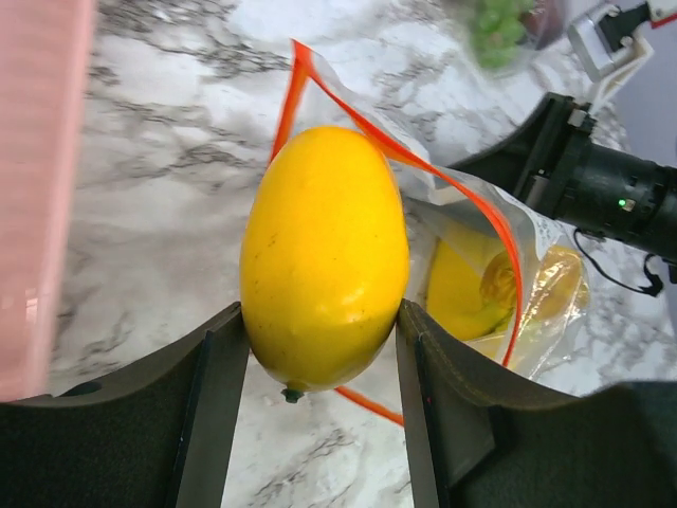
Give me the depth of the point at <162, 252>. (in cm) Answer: about 23.5 cm
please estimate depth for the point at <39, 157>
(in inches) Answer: about 8.2 in
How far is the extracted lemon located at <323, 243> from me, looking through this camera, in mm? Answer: about 117 mm
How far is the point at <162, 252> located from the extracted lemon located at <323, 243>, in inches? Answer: about 6.0 in
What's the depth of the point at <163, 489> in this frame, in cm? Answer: about 7.4 cm
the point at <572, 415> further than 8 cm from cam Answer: nope
